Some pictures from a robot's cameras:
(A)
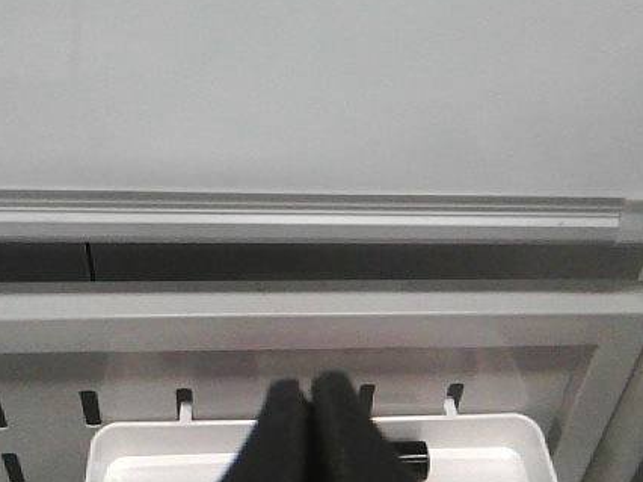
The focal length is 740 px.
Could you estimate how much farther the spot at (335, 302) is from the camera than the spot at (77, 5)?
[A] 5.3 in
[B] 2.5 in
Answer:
[B]
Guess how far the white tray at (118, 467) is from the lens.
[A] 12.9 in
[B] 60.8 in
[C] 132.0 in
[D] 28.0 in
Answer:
[A]
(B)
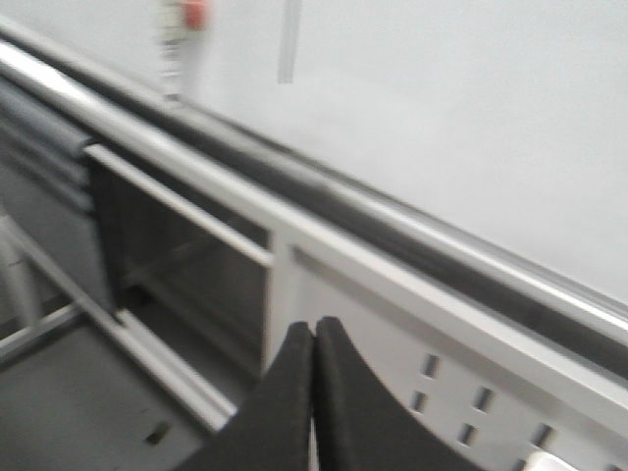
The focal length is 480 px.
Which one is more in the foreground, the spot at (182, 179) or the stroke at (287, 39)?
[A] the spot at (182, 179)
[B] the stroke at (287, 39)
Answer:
[B]
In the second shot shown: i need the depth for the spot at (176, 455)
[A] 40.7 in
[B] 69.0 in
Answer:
[A]
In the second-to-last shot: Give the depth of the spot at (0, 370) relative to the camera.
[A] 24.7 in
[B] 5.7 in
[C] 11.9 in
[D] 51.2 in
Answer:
[C]
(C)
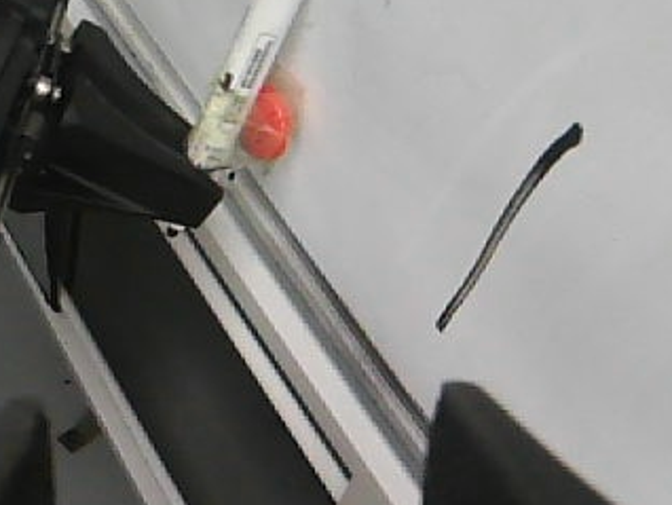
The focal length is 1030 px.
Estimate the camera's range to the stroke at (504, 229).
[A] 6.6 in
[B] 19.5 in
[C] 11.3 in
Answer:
[C]
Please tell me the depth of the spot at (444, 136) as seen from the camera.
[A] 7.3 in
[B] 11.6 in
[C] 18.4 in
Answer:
[B]
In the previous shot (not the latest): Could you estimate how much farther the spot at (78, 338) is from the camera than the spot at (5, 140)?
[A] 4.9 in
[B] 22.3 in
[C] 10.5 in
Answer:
[B]
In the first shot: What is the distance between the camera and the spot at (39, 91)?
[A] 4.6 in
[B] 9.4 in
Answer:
[B]
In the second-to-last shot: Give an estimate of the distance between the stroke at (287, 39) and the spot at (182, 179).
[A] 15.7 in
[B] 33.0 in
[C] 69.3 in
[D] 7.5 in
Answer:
[D]
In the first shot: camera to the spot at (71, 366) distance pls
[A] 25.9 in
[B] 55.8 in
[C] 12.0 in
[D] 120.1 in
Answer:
[C]
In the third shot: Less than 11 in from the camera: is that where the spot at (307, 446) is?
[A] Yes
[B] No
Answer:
[B]
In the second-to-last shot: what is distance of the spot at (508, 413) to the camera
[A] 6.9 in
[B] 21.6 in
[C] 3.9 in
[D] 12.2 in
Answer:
[D]
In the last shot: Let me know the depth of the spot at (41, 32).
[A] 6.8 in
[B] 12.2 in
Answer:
[B]
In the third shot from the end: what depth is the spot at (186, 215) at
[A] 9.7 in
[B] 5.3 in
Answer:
[A]
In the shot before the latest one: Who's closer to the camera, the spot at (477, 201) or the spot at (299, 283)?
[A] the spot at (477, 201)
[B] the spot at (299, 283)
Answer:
[A]
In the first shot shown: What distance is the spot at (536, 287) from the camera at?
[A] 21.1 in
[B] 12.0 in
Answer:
[B]
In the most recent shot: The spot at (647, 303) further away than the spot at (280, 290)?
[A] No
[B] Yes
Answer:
[A]
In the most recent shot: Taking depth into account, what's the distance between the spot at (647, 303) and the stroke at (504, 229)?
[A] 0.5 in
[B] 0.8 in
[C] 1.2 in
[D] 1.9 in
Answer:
[D]
